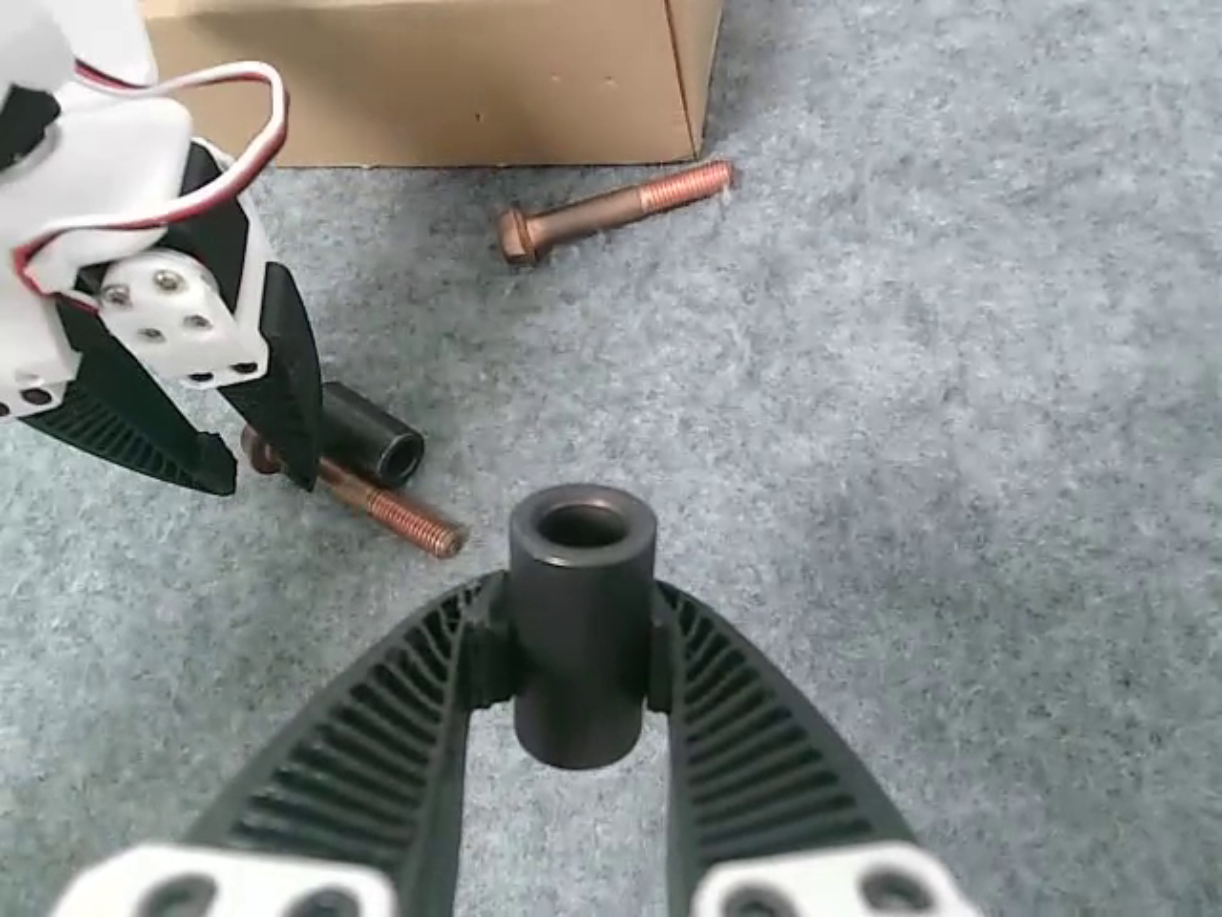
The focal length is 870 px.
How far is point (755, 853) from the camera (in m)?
0.081
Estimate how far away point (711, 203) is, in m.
0.271
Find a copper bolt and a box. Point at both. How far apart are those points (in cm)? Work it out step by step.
Copper bolt: pixel (527, 237), depth ≈ 26.3 cm
Box: pixel (396, 81), depth ≈ 25.9 cm
Offset in the image plane ≈ 6.0 cm
Depth offset = 26.3 - 25.9 = 0.4 cm
Straight-line distance = sqrt(offset in the image plane^2 + depth offset^2) = sqrt(6.0^2 + 0.4^2) = 6.0 cm
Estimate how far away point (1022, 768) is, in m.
0.196
